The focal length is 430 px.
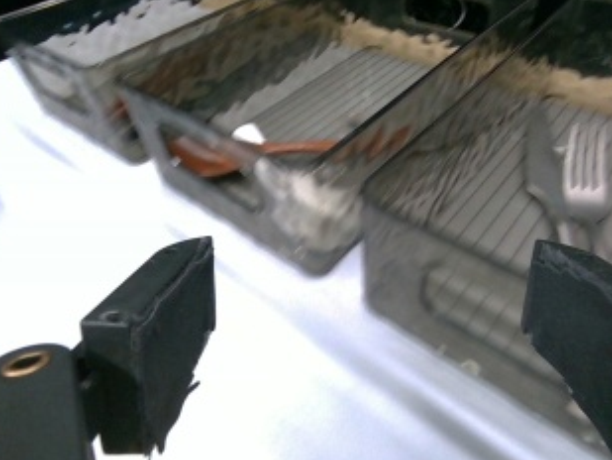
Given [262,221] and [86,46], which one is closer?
[262,221]

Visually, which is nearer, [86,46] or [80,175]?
[80,175]

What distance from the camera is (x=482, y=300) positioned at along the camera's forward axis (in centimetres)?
15.2

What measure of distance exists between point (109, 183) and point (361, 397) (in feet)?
0.764

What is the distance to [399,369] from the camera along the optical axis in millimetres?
193

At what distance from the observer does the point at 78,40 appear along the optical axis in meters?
0.397

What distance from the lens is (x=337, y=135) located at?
1.058 feet

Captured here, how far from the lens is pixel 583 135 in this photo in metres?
0.290

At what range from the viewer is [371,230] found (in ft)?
0.561

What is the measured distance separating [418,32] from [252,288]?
288mm

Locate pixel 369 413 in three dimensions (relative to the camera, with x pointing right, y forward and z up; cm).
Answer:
(2.7, 18.2, -7.8)

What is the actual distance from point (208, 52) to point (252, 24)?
1.60 inches

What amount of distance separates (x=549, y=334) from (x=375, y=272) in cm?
10.6

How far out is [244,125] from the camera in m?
0.325

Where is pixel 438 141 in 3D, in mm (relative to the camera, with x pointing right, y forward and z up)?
(65, 206, 43)

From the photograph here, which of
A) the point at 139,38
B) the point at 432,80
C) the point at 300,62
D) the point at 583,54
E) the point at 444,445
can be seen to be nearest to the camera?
the point at 444,445

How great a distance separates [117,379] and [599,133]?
0.338 meters

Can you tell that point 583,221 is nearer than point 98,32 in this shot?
Yes

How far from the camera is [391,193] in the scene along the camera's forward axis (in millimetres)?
187

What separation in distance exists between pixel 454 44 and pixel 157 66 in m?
0.246

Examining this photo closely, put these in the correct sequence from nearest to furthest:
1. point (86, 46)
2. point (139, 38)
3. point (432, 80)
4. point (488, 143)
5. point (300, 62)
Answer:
point (432, 80), point (488, 143), point (300, 62), point (86, 46), point (139, 38)

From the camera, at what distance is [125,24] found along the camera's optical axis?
422 mm

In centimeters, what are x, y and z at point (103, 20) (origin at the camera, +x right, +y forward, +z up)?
(-18.7, 40.7, 19.5)
